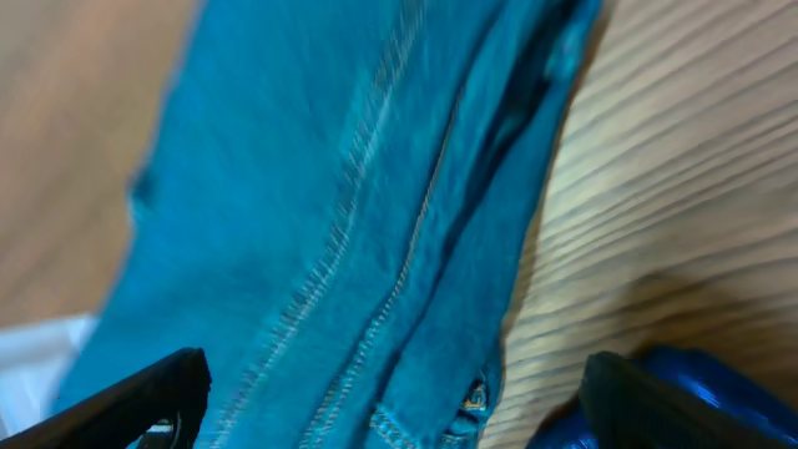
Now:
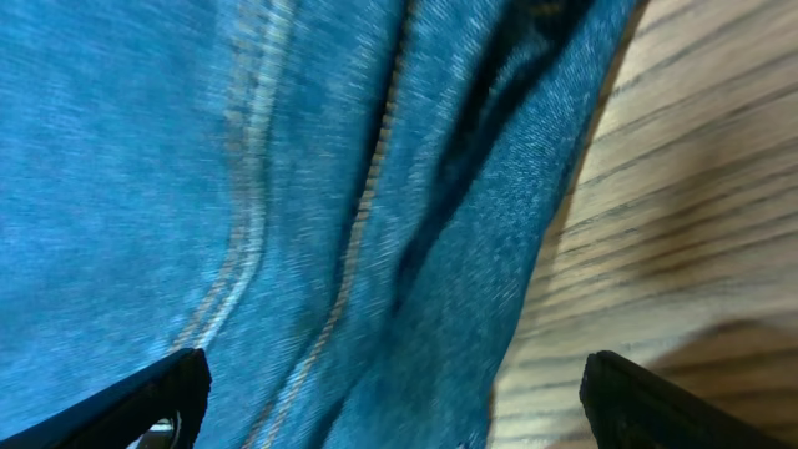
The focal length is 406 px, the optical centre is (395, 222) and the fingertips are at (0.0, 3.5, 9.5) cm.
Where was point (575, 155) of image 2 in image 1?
[547, 173]
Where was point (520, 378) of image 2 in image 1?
[521, 332]
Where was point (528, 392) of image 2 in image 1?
[526, 342]
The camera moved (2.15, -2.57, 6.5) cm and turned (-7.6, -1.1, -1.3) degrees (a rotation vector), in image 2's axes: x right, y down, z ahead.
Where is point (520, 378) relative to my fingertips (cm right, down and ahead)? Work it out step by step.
Same point in image 1: (521, 332)
Lens distortion: small
Corrected for the turn = (521, 332) rotated by (7.6, 1.1, 1.3) degrees = (524, 279)
Disparity in y = 279 - 378 = -99 px
Pixels from centre = 279 - 222 = 57 px
Depth = (focal length * move down - pixels from centre * move ahead) / disparity = (406 * (-2.57) - 57 * 6.5) / (-99) = (-1043.42 - 370.5) / (-99) = -1413.92 / (-99) = 14.3 cm
Right of the camera = (x - centre x) * depth / focal length = (520 - 395) * 14.3 / 406 = 4.4 cm
Down from the camera = (y - centre y) * depth / focal length = (378 - 222) * 14.3 / 406 = 5.5 cm
From the fingertips = (right, down, depth) - fingertips = (4.4, 5.5, 14.3) - (0.0, 3.5, 9.5) = (4.4, 2.0, 4.8) cm
Between the fingers? no
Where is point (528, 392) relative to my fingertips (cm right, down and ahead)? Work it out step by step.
Same point in image 1: (526, 342)
Lens distortion: small
Corrected for the turn = (526, 342) rotated by (7.6, 1.1, 1.3) degrees = (528, 289)
Disparity in y = 289 - 392 = -103 px
Pixels from centre = 289 - 222 = 67 px
Depth = (focal length * move down - pixels from centre * move ahead) / disparity = (406 * (-2.57) - 67 * 6.5) / (-103) = (-1043.42 - 435.5) / (-103) = -1478.92 / (-103) = 14.4 cm
Right of the camera = (x - centre x) * depth / focal length = (528 - 395) * 14.4 / 406 = 4.7 cm
Down from the camera = (y - centre y) * depth / focal length = (392 - 222) * 14.4 / 406 = 6.0 cm
From the fingertips = (right, down, depth) - fingertips = (4.7, 6.0, 14.4) - (0.0, 3.5, 9.5) = (4.7, 2.5, 4.9) cm
Between the fingers? no
